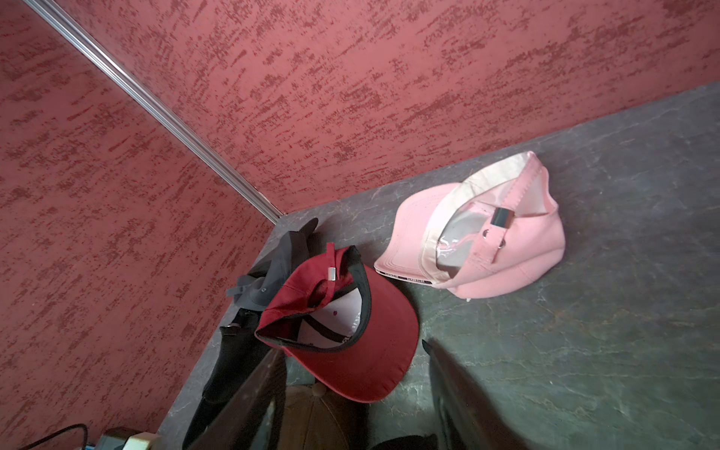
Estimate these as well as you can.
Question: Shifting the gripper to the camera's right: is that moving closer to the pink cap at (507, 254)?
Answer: yes

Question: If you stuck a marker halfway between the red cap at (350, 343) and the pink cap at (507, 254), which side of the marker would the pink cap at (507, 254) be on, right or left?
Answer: right

